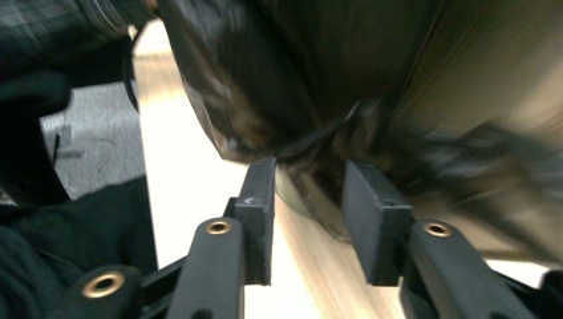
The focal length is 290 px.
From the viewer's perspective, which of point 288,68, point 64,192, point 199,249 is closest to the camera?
point 199,249

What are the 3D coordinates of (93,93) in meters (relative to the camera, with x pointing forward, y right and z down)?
(1.424, -0.931, -0.326)

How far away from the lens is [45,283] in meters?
0.269

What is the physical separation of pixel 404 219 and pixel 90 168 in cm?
130.3

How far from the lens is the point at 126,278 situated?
55 mm

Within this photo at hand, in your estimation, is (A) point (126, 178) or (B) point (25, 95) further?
(A) point (126, 178)

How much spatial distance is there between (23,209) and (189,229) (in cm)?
26.5

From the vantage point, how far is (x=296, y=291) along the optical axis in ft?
0.619

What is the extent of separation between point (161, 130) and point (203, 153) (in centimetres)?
6.0

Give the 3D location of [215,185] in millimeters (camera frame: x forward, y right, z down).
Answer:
(246, -56, 22)

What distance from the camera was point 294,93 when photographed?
0.375 ft

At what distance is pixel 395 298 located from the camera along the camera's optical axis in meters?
0.183

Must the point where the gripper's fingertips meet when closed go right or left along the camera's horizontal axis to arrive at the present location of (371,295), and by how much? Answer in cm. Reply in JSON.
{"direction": "right", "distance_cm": 4.9}

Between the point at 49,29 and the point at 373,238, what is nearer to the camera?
the point at 373,238

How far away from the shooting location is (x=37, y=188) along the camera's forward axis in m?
0.432

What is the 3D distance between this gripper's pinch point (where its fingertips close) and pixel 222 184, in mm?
147

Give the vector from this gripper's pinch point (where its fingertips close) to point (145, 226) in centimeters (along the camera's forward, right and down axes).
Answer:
(23.2, -17.1, 7.4)

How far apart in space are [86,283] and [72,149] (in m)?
1.405

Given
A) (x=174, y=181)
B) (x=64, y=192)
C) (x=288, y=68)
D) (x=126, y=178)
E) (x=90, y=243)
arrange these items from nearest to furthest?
(x=288, y=68), (x=174, y=181), (x=90, y=243), (x=64, y=192), (x=126, y=178)

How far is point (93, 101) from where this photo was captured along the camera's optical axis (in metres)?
1.384

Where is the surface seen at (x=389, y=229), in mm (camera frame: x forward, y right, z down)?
(74, 28, 18)

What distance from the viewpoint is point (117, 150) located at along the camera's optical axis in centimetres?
117.1

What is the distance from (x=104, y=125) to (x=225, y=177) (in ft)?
4.157

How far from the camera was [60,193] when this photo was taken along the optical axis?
0.476m

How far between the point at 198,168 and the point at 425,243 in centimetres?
22.3

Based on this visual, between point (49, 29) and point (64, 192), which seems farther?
point (64, 192)

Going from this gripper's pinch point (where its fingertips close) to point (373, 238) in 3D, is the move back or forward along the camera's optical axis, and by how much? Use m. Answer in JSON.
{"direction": "back", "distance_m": 0.036}
